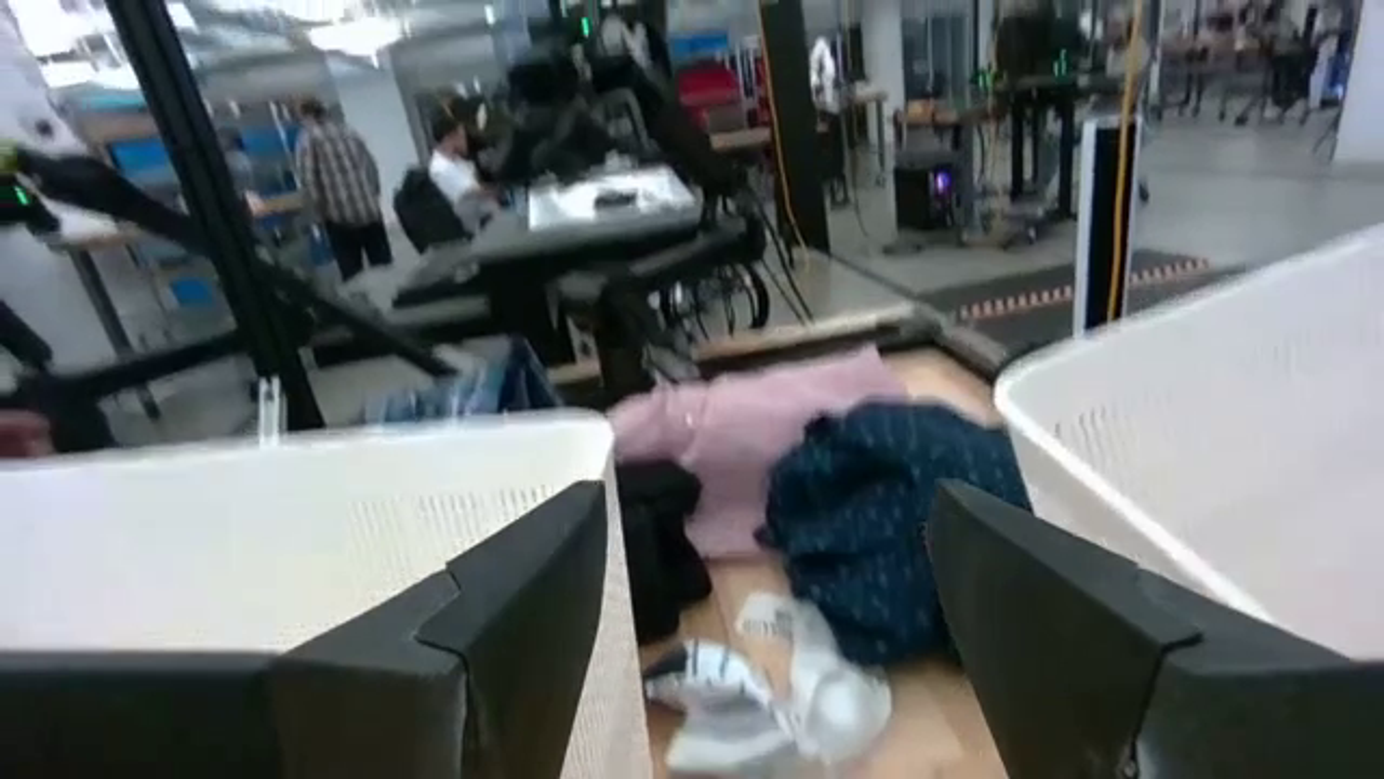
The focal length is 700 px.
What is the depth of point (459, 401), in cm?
57.4
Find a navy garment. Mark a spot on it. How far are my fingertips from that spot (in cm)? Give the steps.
Where the fingertips would meet: at (769, 514), depth ≈ 10.9 cm
Navy garment: at (853, 485), depth ≈ 45.7 cm
Forward = object depth - fingertip depth = 45.7 - 10.9 = 34.8 cm
Right of the fingertips ≈ 8.8 cm
Down from the fingertips ≈ 4.1 cm
Total distance = √(forward² + right² + down²) = √(34.8² + 8.8² + 4.1²) = 36.1 cm
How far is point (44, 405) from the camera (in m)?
0.709
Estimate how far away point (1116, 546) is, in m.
0.178
